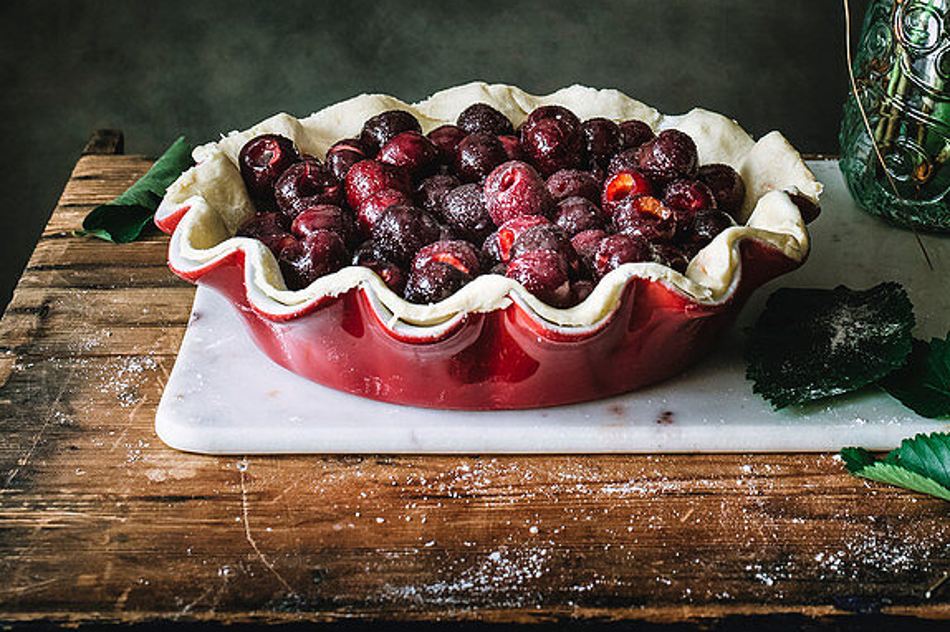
> Tell me the distance from the viewpoint to the red pie dish at [490, 240]. Round it. Write numbers in words.
one hundred twelve centimetres
> Tell me the distance from the viewpoint to point [119, 543]. Round it. Write numbers in words.
one hundred six centimetres
> Tell me the distance from the viewpoint to point [527, 351]. Round it. Write numbers in words.
one hundred nine centimetres
> Tell me the distance from the viewpoint to point [873, 528]. Round it. Write numbers in words.
one hundred seven centimetres
> Tell me the distance from the viewpoint to point [50, 376]. Round it. Write numbers in words.
one hundred seventeen centimetres
> Not the pixel distance, the real one: how far is the red pie dish at [490, 240] from point [50, 376]? Round it. Write numbers in words.
twenty-two centimetres
> Quick check: how far is point [873, 528] from point [527, 351]? Round it. Write numbers in words.
sixteen centimetres
